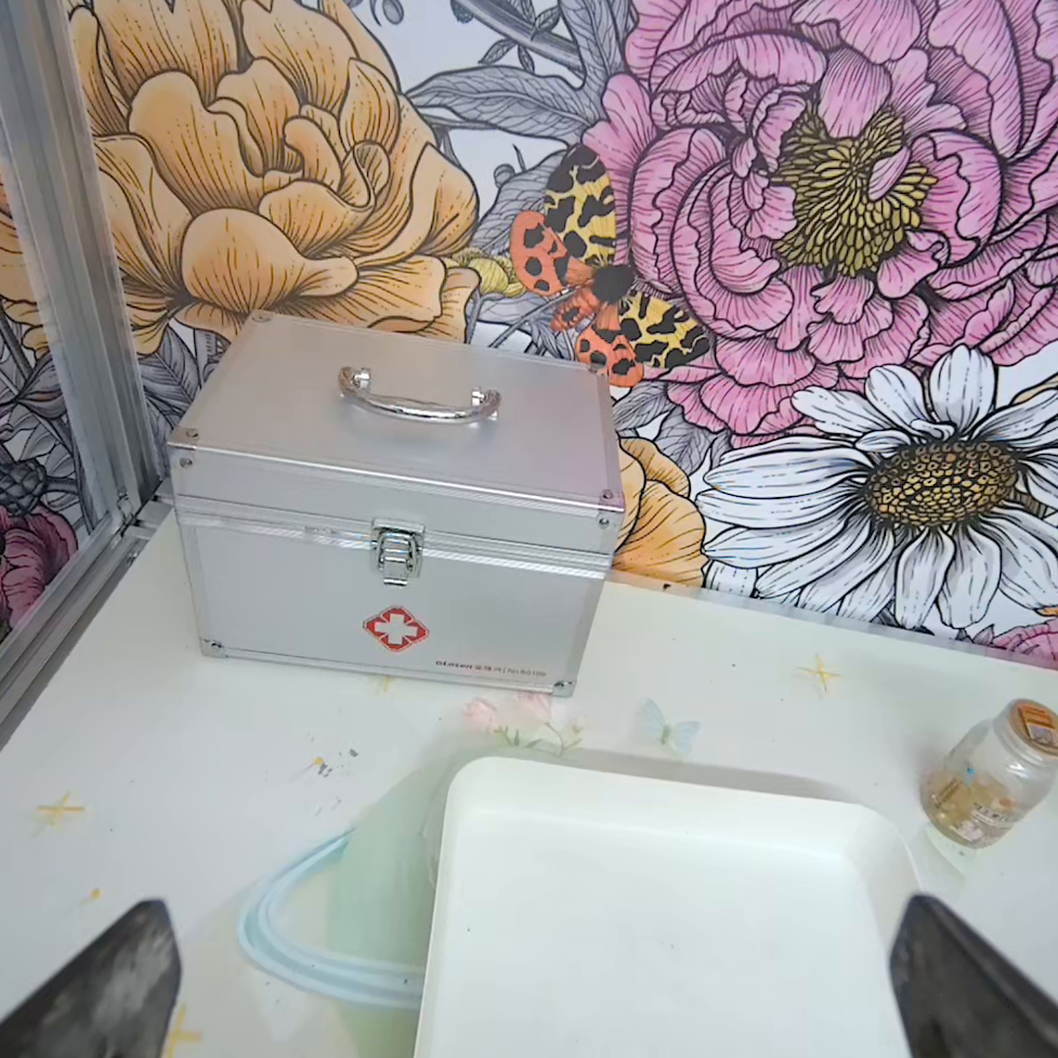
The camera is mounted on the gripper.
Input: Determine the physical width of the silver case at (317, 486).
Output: 9.7 inches
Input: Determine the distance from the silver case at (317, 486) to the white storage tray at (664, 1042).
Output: 12.8 inches
